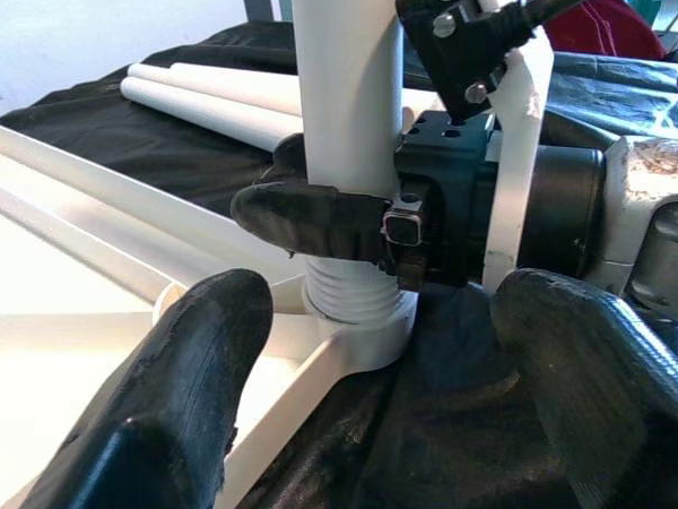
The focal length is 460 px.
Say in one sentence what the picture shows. A robotic gripper is holding a white threaded tube at the corner socket of a white frame that rests on a black covering.
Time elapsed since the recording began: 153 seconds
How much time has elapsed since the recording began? 153 seconds have elapsed.
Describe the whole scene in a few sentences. A black robotic gripper holds an upright white tube whose threaded lower end sits at a round socket on the corner of a white frame. Two dark fingers of another gripper reach in from the bottom of the view. More white tubes lie on a black covering in the background, with something red at the top right.
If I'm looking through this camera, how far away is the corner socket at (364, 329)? 7.3 inches
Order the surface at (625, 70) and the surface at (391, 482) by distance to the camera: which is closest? the surface at (391, 482)
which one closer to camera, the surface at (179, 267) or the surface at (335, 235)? the surface at (335, 235)
